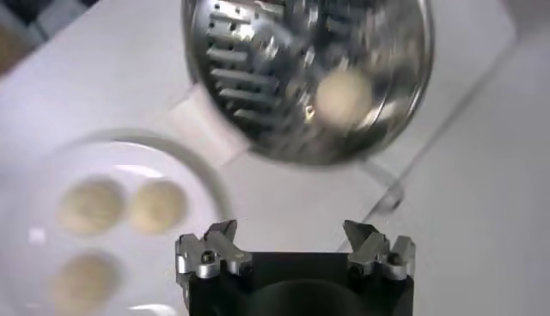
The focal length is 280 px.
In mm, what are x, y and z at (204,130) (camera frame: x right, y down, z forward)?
(-124, -47, 470)

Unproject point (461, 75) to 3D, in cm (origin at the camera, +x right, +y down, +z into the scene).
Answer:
(39.3, -17.9, 60.0)

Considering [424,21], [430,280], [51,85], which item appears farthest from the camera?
[430,280]

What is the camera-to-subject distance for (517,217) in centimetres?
63.6

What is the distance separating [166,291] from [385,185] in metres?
0.441

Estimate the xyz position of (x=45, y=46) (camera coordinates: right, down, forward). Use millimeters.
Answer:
(-347, -167, 415)

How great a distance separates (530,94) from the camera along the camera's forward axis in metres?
0.642

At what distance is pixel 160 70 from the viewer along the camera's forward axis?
45.4 cm

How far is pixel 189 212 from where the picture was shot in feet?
1.525

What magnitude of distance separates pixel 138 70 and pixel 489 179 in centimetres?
73.6

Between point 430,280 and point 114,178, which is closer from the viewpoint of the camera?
point 114,178

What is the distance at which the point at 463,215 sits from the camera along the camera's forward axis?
603mm

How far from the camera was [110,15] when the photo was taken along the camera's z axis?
0.437 m

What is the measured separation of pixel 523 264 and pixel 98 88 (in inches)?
36.84

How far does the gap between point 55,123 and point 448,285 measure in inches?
31.05

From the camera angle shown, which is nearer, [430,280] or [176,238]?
[176,238]

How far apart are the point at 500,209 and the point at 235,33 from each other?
2.207 ft

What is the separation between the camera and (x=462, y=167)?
60.1cm

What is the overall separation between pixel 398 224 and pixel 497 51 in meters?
0.443

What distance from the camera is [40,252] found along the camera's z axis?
0.416m

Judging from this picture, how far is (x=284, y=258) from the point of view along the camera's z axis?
0.527 ft

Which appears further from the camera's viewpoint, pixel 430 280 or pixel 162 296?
pixel 430 280

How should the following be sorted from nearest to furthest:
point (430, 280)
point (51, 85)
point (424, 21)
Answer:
point (424, 21), point (51, 85), point (430, 280)
